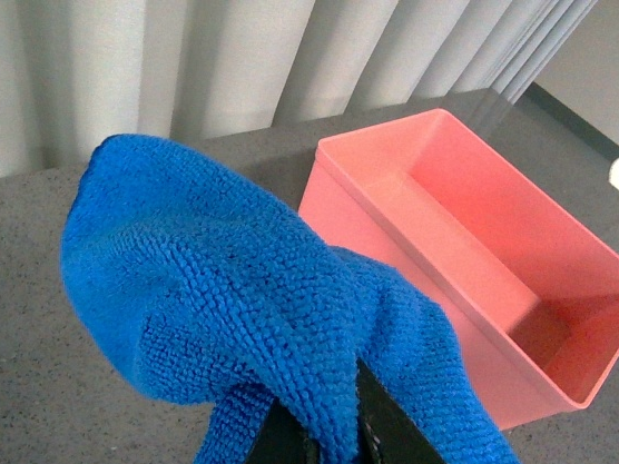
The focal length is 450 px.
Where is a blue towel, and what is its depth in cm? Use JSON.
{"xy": [204, 288], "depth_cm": 8.7}
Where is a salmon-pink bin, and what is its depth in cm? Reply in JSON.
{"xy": [413, 194], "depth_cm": 64.7}
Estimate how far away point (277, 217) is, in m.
0.110
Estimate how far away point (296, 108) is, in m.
0.693
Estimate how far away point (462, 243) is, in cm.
60.8
